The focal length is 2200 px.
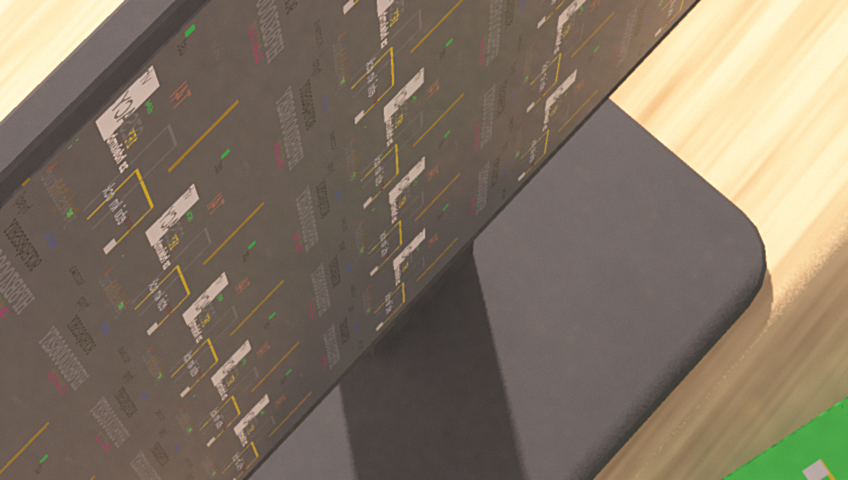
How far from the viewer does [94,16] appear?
87.5 cm

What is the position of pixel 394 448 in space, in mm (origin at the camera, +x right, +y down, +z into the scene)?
(-11, 77, 817)

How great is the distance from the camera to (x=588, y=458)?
815 mm

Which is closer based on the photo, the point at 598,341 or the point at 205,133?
the point at 205,133

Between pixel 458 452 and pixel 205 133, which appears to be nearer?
pixel 205 133

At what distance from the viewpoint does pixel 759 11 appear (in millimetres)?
875

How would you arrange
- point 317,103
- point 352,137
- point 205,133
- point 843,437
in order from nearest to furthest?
point 205,133 < point 317,103 < point 352,137 < point 843,437

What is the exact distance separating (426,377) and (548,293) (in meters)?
0.056

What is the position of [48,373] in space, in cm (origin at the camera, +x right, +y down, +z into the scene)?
(-8.1, 2.9, 47.5)

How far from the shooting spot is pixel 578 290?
83.3cm

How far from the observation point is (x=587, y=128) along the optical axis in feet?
2.791

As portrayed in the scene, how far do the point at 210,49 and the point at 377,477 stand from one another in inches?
16.53

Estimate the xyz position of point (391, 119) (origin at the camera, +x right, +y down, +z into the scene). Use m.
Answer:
(-0.008, -0.030, 0.556)

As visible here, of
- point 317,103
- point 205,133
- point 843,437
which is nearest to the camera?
point 205,133

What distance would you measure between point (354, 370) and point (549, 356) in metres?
0.073

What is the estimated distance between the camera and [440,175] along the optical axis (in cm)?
64.7

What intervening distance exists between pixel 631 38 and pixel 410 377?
0.547 ft

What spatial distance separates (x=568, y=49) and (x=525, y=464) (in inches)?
8.07

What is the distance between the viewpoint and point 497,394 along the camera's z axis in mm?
822

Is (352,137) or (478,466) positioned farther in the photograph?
(478,466)

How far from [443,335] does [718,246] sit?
110mm

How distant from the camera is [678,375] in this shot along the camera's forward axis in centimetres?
82.4

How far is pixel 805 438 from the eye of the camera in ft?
2.589
